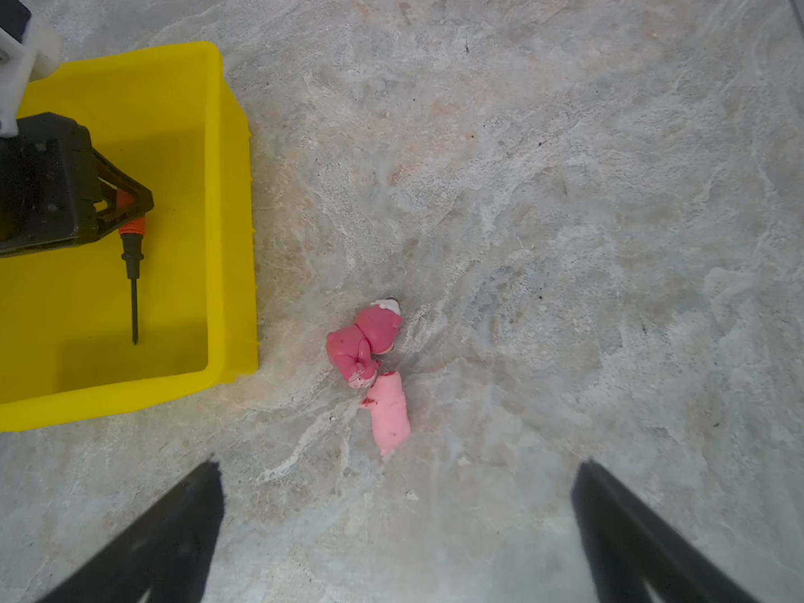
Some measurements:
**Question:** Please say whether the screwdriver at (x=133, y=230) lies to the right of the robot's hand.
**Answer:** Nope

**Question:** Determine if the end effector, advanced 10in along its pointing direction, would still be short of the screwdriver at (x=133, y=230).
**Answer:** Nope

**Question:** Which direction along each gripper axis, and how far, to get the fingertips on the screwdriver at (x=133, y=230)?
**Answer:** 8.3in left, 0.8in down, 8.6in forward

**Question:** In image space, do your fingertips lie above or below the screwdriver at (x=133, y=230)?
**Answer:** Below

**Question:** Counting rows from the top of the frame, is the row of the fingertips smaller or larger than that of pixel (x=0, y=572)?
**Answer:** Smaller

